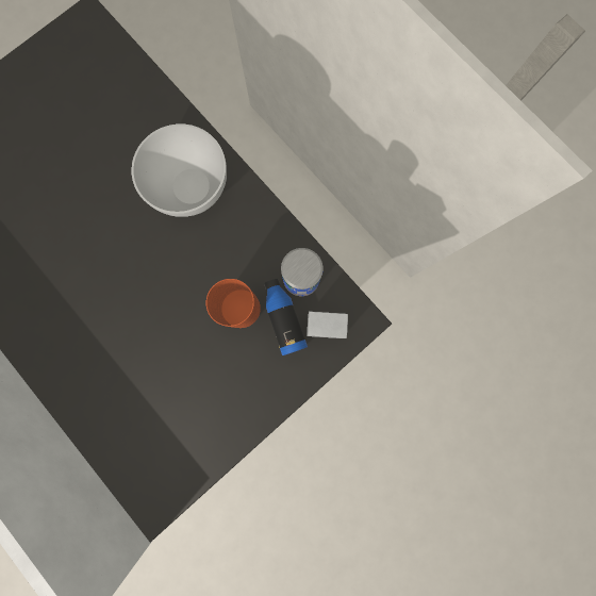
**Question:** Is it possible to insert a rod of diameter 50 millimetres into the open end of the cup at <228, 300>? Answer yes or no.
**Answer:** yes

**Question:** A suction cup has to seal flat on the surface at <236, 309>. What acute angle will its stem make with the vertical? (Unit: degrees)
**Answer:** 0 deg

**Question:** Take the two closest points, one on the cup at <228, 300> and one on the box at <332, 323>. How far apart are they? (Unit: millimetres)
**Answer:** 96 millimetres

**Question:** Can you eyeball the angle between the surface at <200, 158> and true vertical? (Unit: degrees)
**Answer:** 44 deg

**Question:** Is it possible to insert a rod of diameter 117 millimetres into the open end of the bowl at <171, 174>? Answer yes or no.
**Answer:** yes

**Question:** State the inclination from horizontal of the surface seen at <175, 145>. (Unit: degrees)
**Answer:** 61 deg

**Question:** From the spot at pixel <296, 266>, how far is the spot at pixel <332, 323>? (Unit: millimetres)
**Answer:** 120 millimetres

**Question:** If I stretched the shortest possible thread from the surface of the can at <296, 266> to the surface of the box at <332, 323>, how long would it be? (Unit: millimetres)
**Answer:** 38 millimetres

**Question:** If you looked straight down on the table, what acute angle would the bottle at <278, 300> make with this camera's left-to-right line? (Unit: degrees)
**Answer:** 71 deg

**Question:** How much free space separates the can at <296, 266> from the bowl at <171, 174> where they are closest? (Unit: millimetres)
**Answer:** 177 millimetres

